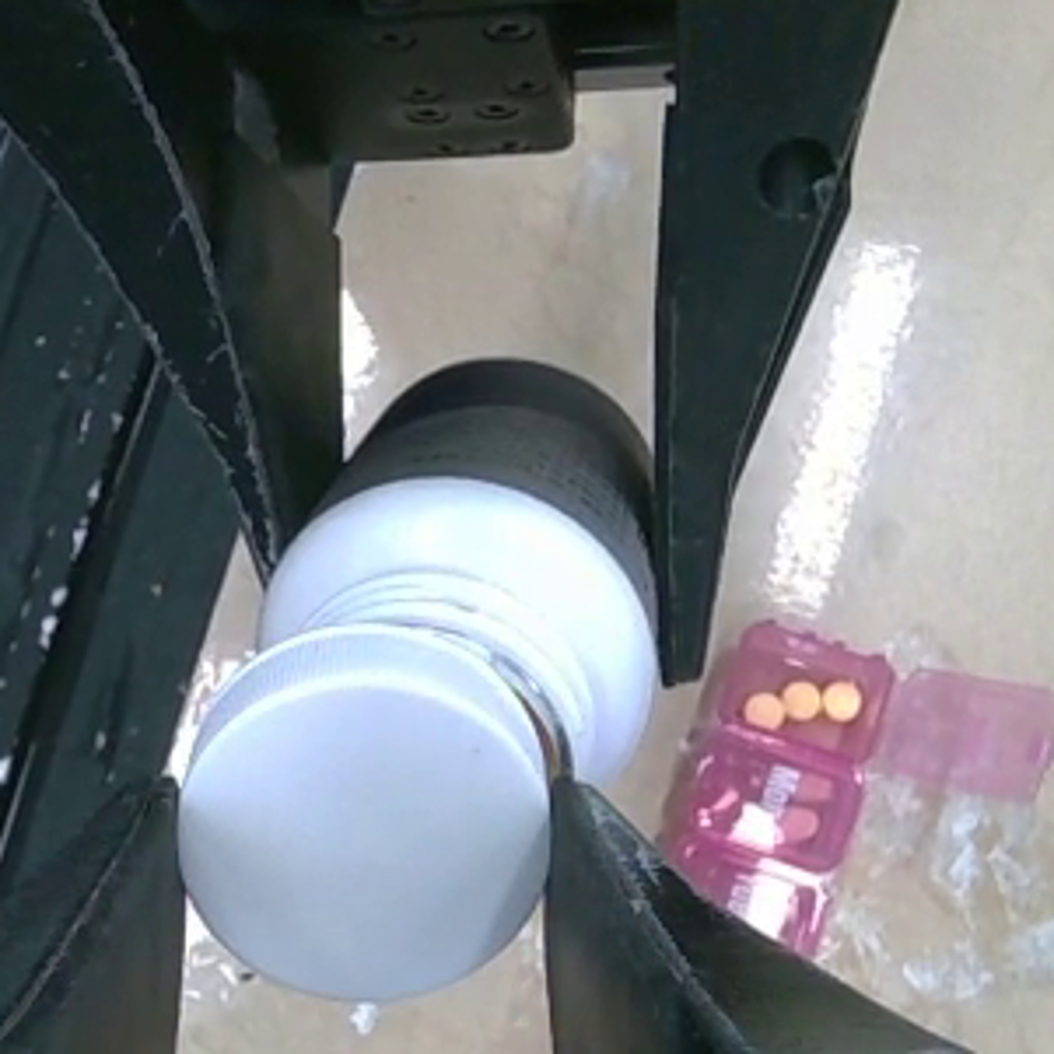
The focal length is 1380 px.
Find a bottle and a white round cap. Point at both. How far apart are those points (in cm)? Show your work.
Bottle: pixel (460, 618), depth ~ 15.0 cm
White round cap: pixel (365, 786), depth ~ 13.7 cm
Gap across the image ~ 2.0 cm
Depth gap = 15.0 - 13.7 = 1.3 cm
Total distance = sqrt(gap across the image**2 + depth gap**2) = sqrt(2.0**2 + 1.3**2) = 2.4 cm
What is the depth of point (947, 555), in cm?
36.6
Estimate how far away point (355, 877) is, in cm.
14.1
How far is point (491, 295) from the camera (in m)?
0.39
